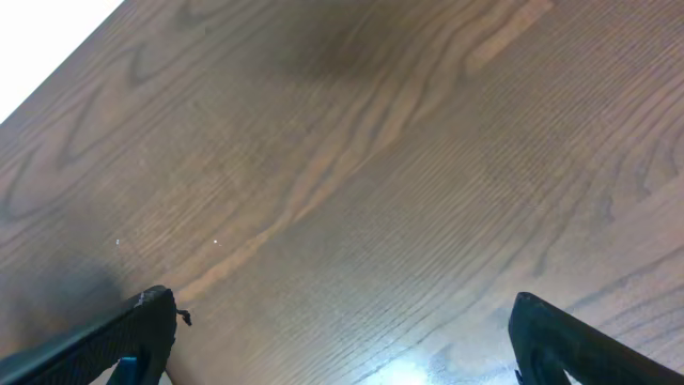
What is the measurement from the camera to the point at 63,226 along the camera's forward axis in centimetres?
41.6

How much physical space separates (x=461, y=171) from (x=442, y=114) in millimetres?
57

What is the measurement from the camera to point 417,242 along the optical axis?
329 mm

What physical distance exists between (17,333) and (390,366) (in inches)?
17.65

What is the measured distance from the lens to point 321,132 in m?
0.36

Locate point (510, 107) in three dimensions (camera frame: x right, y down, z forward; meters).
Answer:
(0.160, -0.078, 0.321)

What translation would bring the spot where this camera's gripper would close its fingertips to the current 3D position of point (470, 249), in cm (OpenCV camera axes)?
(12.2, 1.9, 22.4)

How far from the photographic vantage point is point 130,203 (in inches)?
15.71

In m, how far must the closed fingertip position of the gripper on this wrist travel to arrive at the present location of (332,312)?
0.26

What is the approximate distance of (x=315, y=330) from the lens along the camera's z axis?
13.52 inches

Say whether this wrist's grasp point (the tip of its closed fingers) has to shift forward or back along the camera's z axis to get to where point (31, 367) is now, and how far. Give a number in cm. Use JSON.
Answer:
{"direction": "back", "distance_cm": 3.5}

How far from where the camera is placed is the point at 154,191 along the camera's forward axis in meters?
0.39

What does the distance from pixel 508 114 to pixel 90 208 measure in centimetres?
47.2

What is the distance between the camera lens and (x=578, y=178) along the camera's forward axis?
0.999 ft

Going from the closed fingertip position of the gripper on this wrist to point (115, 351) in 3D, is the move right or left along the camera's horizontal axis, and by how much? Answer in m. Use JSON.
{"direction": "left", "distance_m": 0.047}

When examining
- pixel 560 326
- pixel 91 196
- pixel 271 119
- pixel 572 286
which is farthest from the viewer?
pixel 91 196

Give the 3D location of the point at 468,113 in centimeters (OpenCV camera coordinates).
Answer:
(12.3, -7.3, 32.9)

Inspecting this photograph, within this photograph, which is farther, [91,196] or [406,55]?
[91,196]

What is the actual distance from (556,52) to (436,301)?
0.834 feet

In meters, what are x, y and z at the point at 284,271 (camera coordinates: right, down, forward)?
(-0.055, 0.082, 0.355)

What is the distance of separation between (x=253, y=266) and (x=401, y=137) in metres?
0.20

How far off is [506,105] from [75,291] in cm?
51.5

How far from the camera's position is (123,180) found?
1.323ft

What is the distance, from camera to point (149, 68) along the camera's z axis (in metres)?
0.41

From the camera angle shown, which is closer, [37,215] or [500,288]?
[500,288]

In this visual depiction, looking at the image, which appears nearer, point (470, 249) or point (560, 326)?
point (560, 326)

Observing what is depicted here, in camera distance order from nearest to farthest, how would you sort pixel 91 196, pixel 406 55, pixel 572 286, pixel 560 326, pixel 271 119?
pixel 560 326 → pixel 572 286 → pixel 406 55 → pixel 271 119 → pixel 91 196
